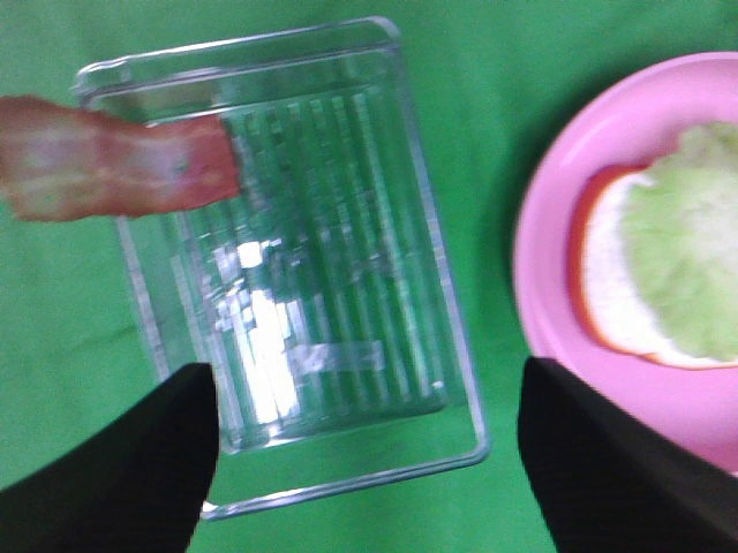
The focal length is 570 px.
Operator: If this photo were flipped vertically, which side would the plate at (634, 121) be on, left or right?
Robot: Right
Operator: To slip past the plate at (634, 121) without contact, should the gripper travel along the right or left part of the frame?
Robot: Left
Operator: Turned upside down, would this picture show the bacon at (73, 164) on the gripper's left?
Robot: No
